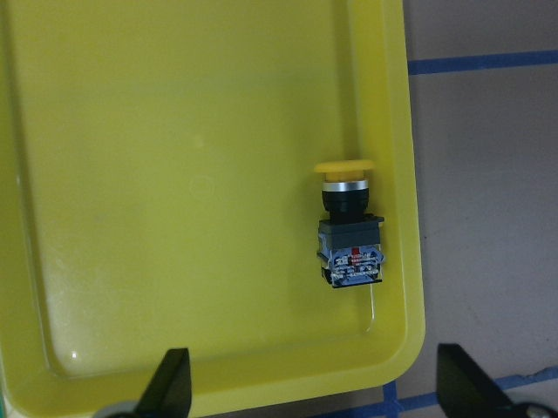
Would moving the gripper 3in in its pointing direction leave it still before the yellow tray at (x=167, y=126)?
yep
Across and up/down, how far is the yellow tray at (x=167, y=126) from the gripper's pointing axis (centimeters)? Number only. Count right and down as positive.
(-8.3, -9.8)
